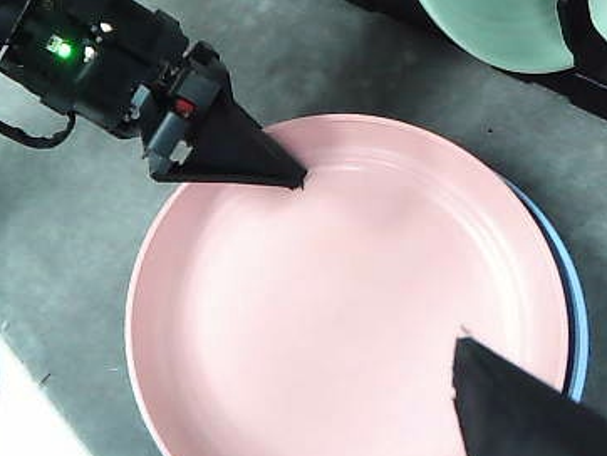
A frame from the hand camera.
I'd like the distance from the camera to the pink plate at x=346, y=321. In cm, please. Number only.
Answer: 39.6
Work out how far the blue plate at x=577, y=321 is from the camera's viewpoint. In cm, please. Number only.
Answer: 34.7
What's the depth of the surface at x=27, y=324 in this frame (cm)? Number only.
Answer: 48.3
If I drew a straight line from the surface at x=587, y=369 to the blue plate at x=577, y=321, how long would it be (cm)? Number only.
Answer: 2.5
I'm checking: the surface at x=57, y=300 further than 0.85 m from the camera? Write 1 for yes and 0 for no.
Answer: 0
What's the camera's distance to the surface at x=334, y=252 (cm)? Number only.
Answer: 41.3
